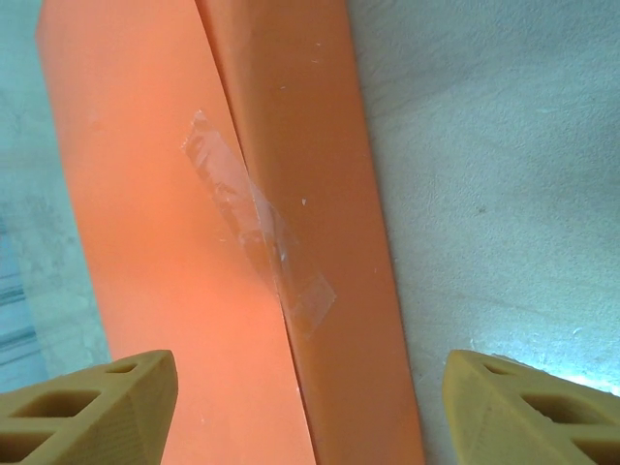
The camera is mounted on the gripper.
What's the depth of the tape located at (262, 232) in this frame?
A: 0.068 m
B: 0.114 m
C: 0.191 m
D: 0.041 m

B

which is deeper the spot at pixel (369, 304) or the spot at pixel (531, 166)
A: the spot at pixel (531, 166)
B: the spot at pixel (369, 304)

B

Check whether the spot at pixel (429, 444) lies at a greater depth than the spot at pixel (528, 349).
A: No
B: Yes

B

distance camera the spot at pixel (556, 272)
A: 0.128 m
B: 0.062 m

A

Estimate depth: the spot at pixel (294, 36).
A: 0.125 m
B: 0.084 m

A

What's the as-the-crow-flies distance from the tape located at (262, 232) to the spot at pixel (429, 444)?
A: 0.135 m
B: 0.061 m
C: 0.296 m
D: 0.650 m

A

